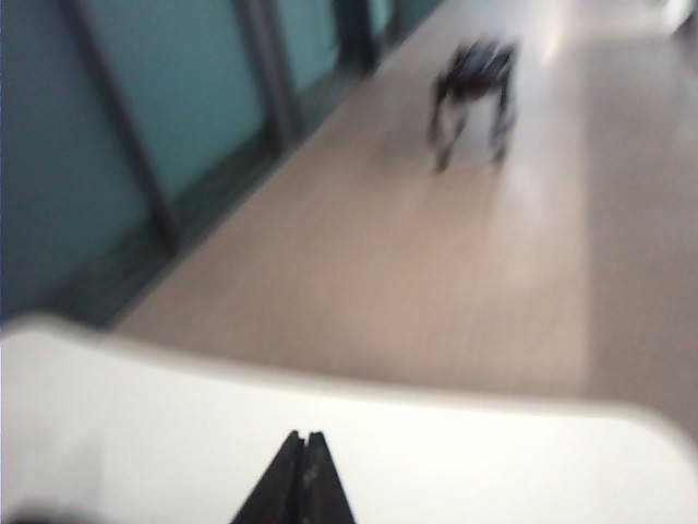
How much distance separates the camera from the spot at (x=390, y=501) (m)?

0.369 m

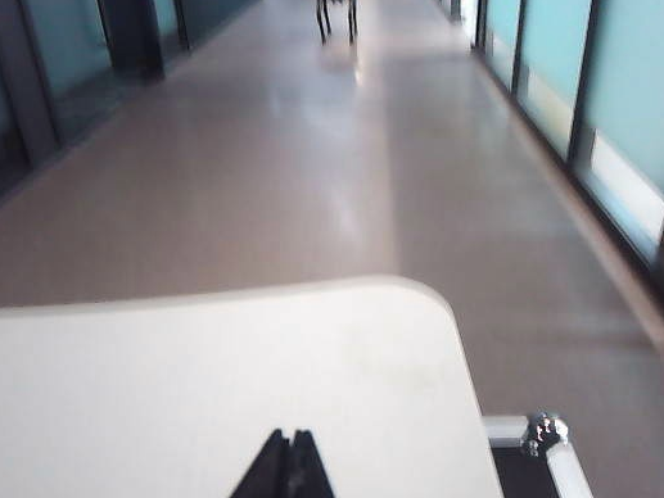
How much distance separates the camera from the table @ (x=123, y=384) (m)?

0.343 m

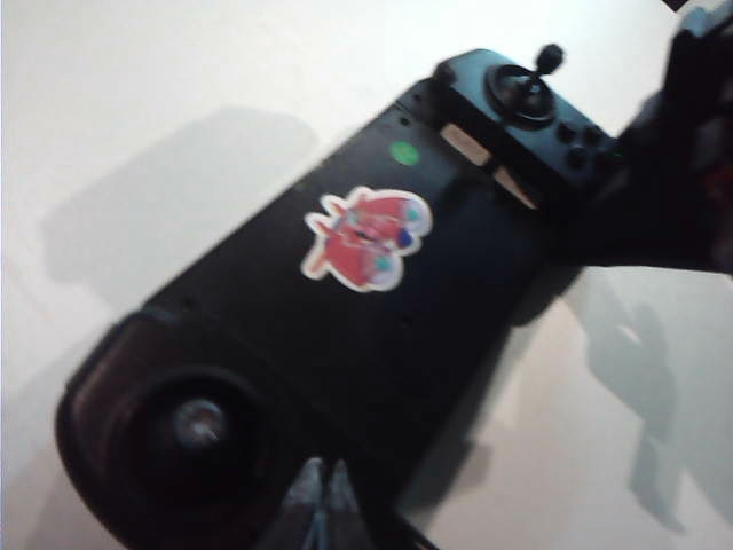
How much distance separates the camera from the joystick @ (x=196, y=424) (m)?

0.109 m

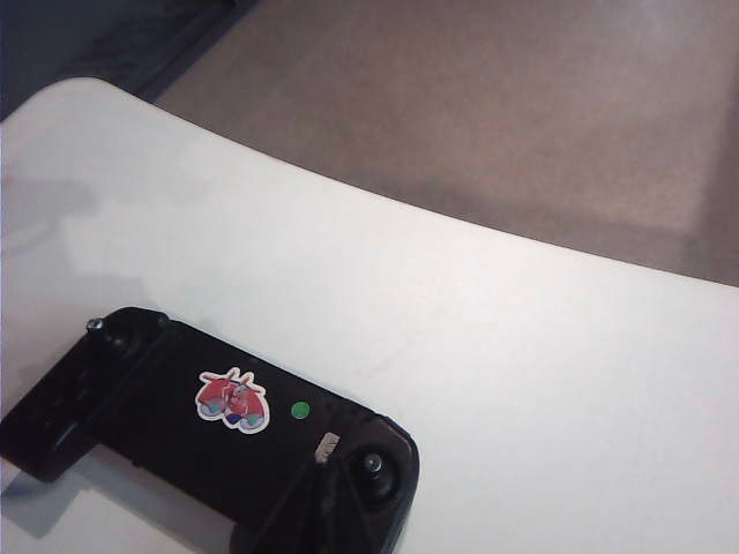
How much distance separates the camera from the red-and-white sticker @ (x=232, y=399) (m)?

0.291 m

